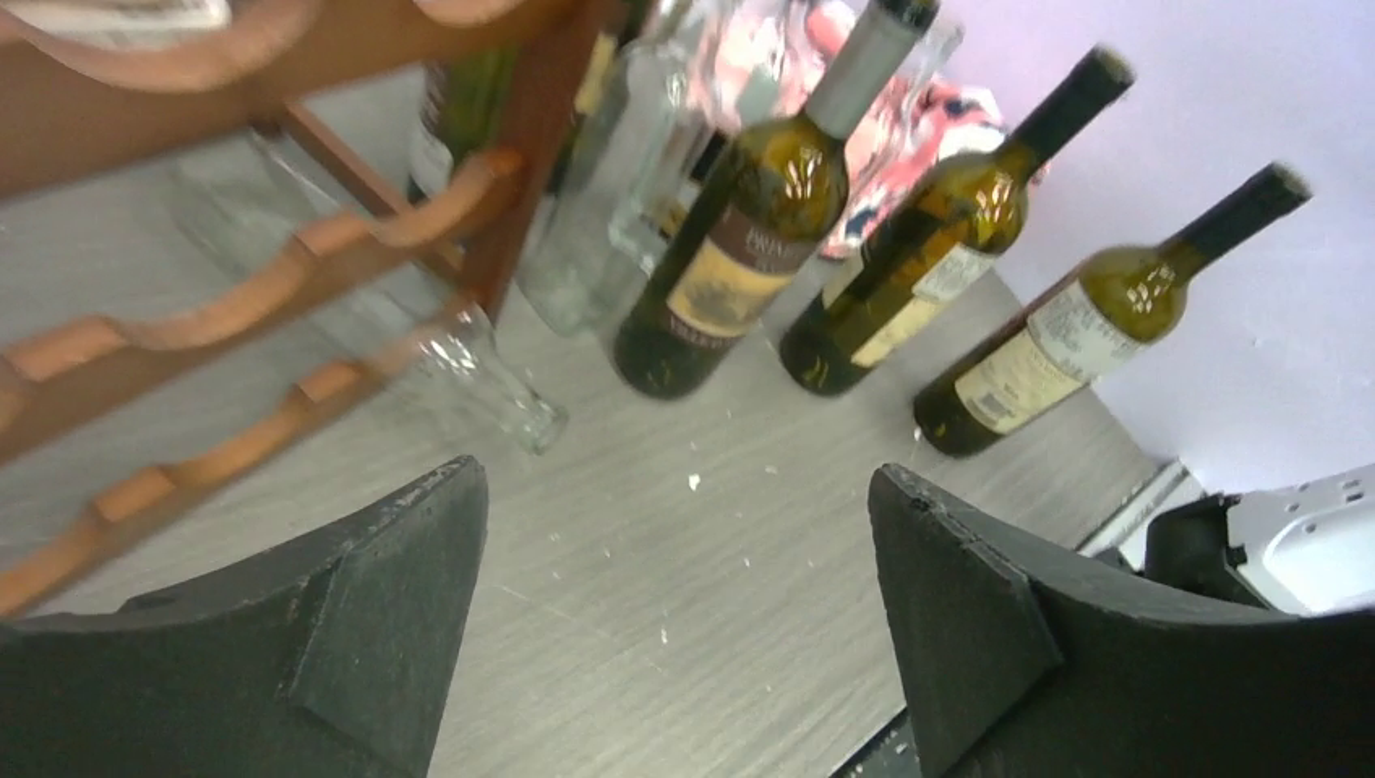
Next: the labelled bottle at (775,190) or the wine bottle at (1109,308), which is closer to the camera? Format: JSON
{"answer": "labelled bottle"}
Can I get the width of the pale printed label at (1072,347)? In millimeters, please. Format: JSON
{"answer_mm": 58}
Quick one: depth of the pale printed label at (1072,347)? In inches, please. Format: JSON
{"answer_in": 18.9}
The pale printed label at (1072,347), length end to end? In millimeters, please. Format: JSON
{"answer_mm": 120}
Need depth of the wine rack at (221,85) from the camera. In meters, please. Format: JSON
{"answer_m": 0.186}
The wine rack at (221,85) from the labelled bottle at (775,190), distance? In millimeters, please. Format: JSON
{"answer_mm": 239}
